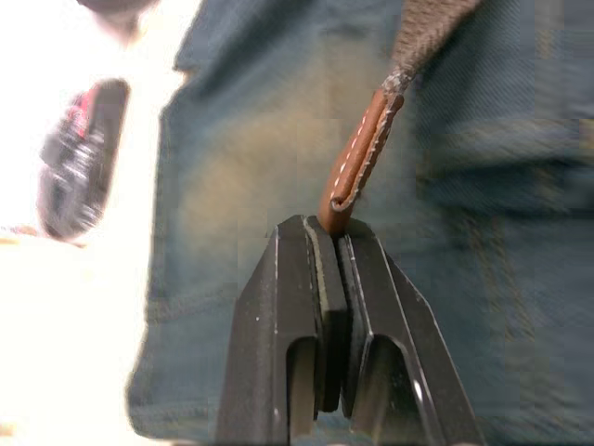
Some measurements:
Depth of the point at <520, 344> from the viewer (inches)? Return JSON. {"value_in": 4.2}
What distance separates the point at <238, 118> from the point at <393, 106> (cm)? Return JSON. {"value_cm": 18.2}
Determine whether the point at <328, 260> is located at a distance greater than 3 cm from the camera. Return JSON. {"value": true}
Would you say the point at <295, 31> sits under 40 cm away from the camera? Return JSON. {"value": true}
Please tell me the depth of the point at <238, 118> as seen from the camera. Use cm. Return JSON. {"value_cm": 24.0}
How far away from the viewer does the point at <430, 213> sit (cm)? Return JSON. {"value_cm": 12.8}
